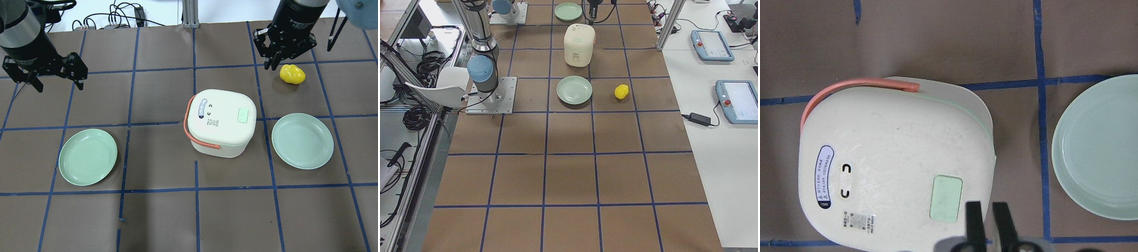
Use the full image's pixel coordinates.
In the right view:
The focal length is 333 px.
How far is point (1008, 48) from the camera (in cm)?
44.9
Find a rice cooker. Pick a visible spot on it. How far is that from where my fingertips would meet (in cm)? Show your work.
Where the fingertips would meet: at (986, 225), depth ≈ 16.0 cm
Rice cooker: at (894, 160), depth ≈ 29.7 cm
Forward = object depth - fingertip depth = 29.7 - 16.0 = 13.7 cm
Right of the fingertips ≈ -7.2 cm
Down from the fingertips ≈ -0.6 cm
Straight-line distance = √(forward² + right² + down²) = √(13.7² + (-7.2)² + (-0.6)²) = 15.5 cm
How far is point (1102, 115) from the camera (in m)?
0.44
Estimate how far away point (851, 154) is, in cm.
30.0
